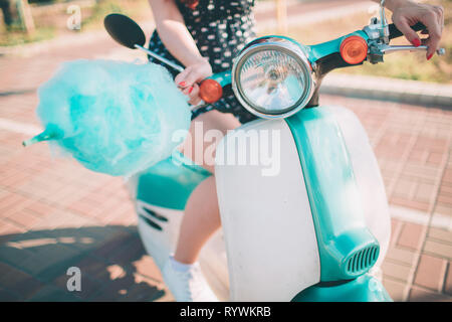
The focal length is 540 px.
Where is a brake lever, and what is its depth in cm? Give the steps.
Position in the image: (407, 48)
Edges: (377, 45), (445, 50)
Apparent size = √((445 - 377)² + (50 - 45)²) = 68 px
Real size ≈ 12.4 cm
Distance from the camera = focal length · real size / apparent size = 540 · 12.4 / 68 = 98.5 cm
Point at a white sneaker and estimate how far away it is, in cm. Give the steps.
Position in the image: (187, 284)
Edges: (163, 269), (217, 301)
Apparent size = √((217 - 163)² + (301 - 269)²) = 63 px
Real size ≈ 15.5 cm
Distance from the camera = focal length · real size / apparent size = 540 · 15.5 / 63 = 132.9 cm
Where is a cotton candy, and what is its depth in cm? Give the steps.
Position in the image: (114, 114)
Edges: (39, 102), (188, 126)
Apparent size = √((188 - 39)² + (126 - 102)²) = 151 px
Real size ≈ 26.1 cm
Distance from the camera = focal length · real size / apparent size = 540 · 26.1 / 151 = 93.3 cm
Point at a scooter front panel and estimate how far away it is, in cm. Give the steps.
Position in the image: (265, 216)
Edges: (253, 122), (277, 299)
Apparent size = √((277 - 253)² + (299 - 122)²) = 179 px
Real size ≈ 34.6 cm
Distance from the camera = focal length · real size / apparent size = 540 · 34.6 / 179 = 104.4 cm
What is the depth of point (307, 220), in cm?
101.3
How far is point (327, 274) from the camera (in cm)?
99.6
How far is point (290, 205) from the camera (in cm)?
102.4
